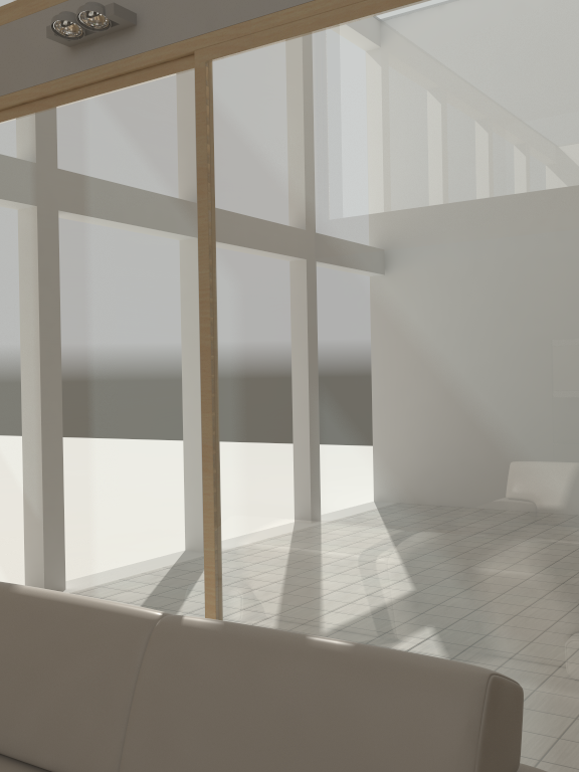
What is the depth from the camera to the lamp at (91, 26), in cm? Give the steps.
Edges: (47, 37), (131, 10)
Actual span across the line of sight: about 33.6 cm
Span in pixels = sqrt((131 - 47)^2 + (37 - 10)^2) = 88 px
Focal length: about 890 px
Depth = focal length * actual span / span in pixels = 890 * 33.6 / 88 = 339.8 cm
